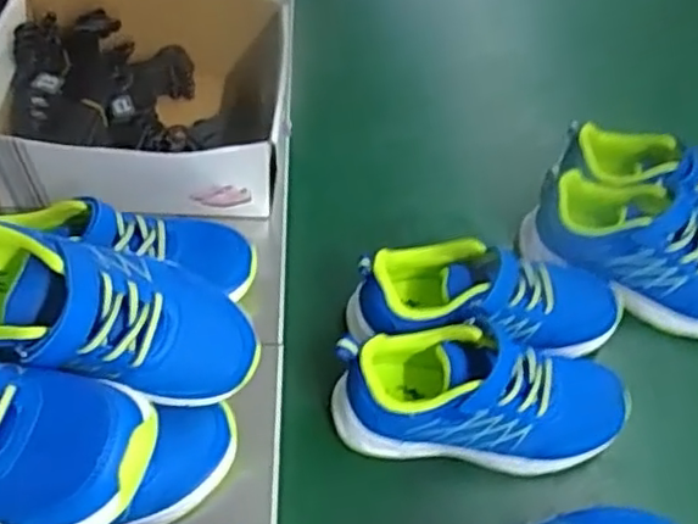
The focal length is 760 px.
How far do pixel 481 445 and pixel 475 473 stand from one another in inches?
1.40

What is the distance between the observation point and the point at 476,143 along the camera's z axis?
2.430ft

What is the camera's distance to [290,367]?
2.046 ft

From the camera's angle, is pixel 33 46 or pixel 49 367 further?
pixel 33 46

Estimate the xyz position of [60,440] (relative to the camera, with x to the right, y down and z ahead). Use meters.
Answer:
(-0.137, 0.085, 0.363)

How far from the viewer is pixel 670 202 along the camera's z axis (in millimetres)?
590

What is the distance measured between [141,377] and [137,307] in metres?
0.040

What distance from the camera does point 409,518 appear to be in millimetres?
516

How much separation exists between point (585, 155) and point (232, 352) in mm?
378

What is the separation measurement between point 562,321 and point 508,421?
0.328 ft

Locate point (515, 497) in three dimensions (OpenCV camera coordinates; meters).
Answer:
(0.118, 0.166, 0.539)

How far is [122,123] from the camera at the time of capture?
649 millimetres

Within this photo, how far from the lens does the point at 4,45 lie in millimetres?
617

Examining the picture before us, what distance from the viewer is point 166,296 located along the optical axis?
439 mm

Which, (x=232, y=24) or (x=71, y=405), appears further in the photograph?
(x=232, y=24)

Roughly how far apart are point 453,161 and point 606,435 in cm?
30.8

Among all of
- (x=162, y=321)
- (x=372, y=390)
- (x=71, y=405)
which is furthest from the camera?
(x=372, y=390)

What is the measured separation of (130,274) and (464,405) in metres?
0.226

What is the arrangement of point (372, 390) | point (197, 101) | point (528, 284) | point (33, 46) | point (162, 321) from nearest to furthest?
1. point (162, 321)
2. point (372, 390)
3. point (528, 284)
4. point (33, 46)
5. point (197, 101)

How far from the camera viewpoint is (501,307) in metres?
0.546

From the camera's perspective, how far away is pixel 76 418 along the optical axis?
36.6cm

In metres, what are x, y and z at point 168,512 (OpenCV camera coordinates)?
(-0.112, 0.156, 0.475)

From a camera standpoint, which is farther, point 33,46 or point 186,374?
point 33,46
